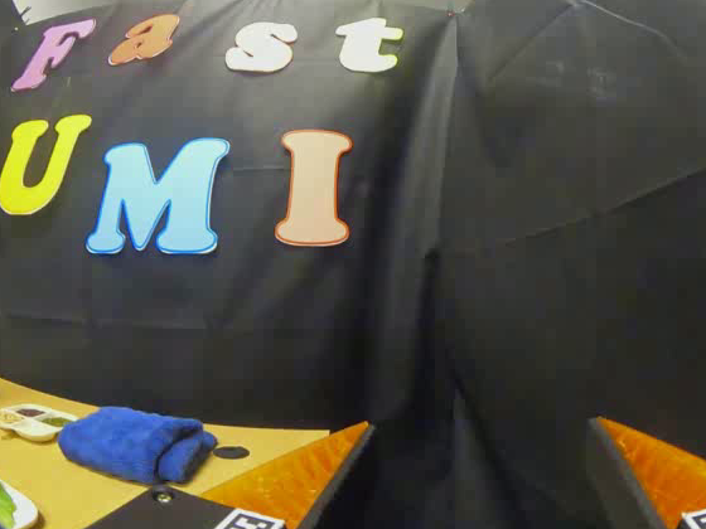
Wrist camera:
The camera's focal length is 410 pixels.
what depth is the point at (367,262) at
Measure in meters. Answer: 0.346 meters
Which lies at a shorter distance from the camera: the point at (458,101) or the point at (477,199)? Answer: the point at (477,199)
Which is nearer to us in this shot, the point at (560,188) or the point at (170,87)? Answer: the point at (560,188)
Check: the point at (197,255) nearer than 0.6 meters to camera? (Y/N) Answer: Y
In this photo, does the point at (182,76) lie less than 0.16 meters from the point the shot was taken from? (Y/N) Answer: N
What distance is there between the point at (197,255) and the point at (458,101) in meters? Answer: 0.282 meters
